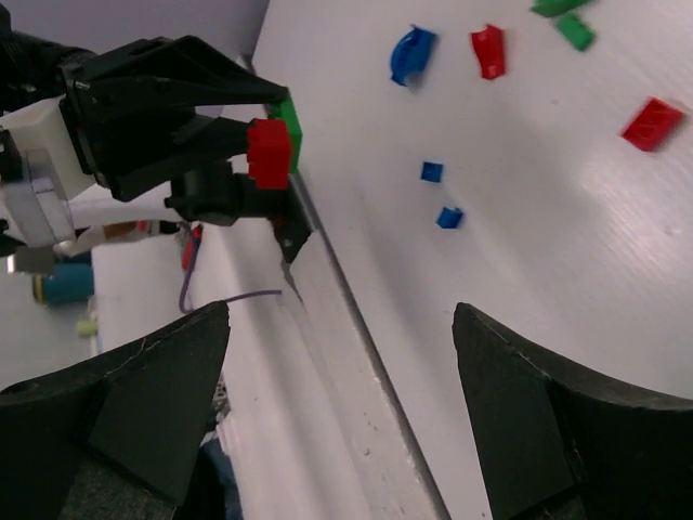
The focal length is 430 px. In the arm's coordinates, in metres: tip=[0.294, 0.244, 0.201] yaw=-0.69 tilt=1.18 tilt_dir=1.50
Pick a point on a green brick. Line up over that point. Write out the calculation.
Green brick: at (285, 111)
Spot straight below the gripper: (603, 284)
Gap right in the image ≈ -0.137 m
Gap up in the image ≈ 0.115 m
Image right, in the arm's axes = (cos(yaw), sin(yaw)) = (cos(-0.69), sin(-0.69)) = (0.771, -0.637)
Image up, in the arm's axes = (-sin(yaw), cos(yaw)) = (0.637, 0.771)
Move = gap right × image right + gap up × image up = -0.137 × (0.771, -0.637) + 0.115 × (0.637, 0.771) = (-0.032, 0.176) m
Goal = tip + move = (0.294, 0.244) + (-0.032, 0.176) = (0.262, 0.420) m
Length of the move = √((-0.032)² + 0.176²) = 0.179 m
Lined up already (within 0.02 m)? 0.179 ≥ 0.02, so no
